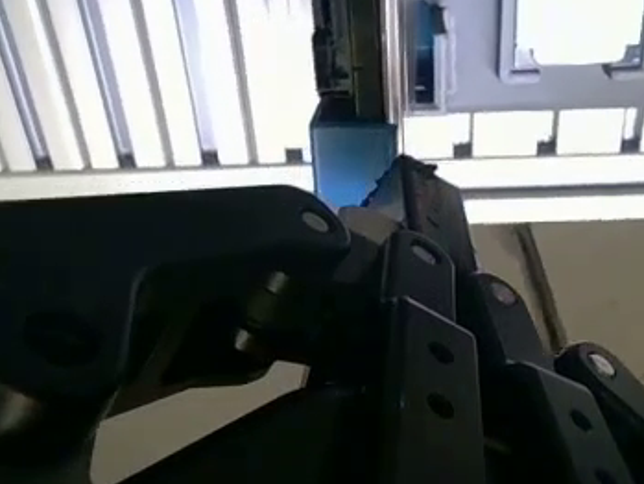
How much farther point (357,202) is than point (443,444) from the camera: 10cm.
The estimated depth of point (563,268) from the camera is 126cm.
As far as I can tell, point (362,399) is 9cm from the camera.
As the crow flies, point (89,326) to point (200,194) is 3cm.
Along the camera's viewing axis, point (504,200) is 35cm out.
